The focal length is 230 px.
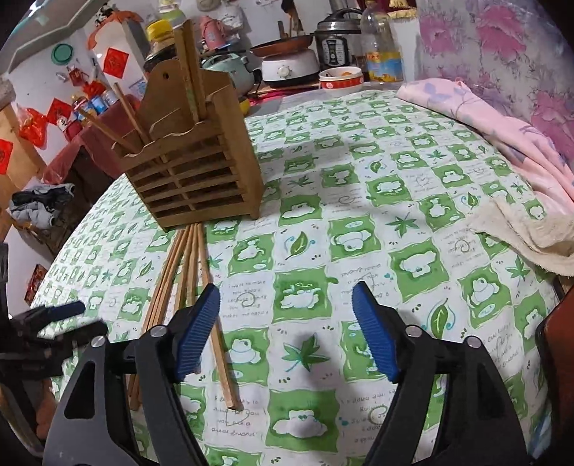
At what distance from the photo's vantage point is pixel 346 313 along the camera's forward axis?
146 mm

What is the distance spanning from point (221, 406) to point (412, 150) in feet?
1.139

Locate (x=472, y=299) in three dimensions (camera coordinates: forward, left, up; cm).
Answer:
(11.8, -13.5, -4.9)

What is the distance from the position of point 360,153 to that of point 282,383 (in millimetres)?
277

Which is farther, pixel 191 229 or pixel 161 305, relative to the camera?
pixel 191 229

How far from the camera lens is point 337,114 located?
0.398 metres

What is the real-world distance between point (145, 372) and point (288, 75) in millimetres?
858

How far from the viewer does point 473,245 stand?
0.145m

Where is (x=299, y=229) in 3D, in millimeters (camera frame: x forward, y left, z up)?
(212, -12, 4)

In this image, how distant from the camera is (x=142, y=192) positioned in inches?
9.20

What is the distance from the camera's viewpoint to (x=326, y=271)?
0.569 feet

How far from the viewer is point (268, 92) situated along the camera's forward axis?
0.749m

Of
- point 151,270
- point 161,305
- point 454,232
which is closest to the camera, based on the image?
point 454,232

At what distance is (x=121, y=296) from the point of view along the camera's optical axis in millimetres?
211

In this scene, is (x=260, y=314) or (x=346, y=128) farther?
(x=346, y=128)

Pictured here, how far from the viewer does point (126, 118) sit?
4.726 feet

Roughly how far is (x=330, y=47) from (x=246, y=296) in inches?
32.59

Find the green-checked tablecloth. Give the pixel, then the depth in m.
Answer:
(359, 199), 0.219 m
